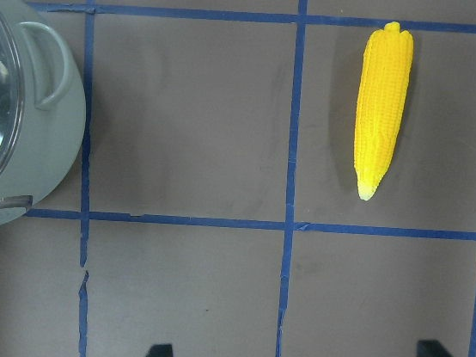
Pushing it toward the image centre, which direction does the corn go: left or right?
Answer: left
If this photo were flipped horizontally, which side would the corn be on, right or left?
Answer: left
